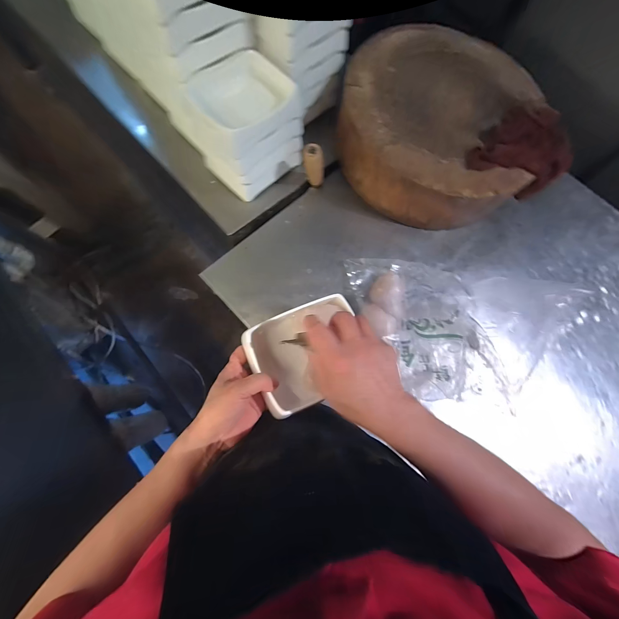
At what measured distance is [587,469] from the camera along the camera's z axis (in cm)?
44.4

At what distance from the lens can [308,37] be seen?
43.9 cm

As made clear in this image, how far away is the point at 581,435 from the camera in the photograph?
0.452m

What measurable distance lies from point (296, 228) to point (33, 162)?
1.686 metres

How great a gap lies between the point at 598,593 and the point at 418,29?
2.707 ft

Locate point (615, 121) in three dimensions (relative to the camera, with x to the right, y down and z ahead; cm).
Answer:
(105.2, -64.7, 91.0)

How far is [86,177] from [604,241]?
1.962 meters

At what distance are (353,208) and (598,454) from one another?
2.025ft

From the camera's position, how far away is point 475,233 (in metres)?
0.561

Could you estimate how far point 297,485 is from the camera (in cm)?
20.4

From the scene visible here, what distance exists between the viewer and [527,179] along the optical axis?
0.470 meters

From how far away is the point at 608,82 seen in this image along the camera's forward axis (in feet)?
2.834

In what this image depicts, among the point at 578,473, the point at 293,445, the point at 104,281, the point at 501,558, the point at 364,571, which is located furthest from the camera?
the point at 104,281

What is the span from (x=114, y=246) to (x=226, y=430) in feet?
4.512

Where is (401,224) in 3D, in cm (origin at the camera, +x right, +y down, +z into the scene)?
(18.9, -17.5, 54.5)

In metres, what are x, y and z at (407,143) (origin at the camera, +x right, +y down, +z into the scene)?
(0.171, -0.291, 0.464)

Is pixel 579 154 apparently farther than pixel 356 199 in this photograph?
Yes

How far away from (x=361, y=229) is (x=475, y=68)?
1.217ft

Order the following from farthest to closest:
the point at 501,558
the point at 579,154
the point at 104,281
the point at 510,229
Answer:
the point at 104,281 → the point at 579,154 → the point at 510,229 → the point at 501,558

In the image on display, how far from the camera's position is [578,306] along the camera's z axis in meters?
0.519

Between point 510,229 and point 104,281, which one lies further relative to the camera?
point 104,281

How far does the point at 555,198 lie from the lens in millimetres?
586

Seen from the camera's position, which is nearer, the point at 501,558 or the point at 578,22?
the point at 501,558
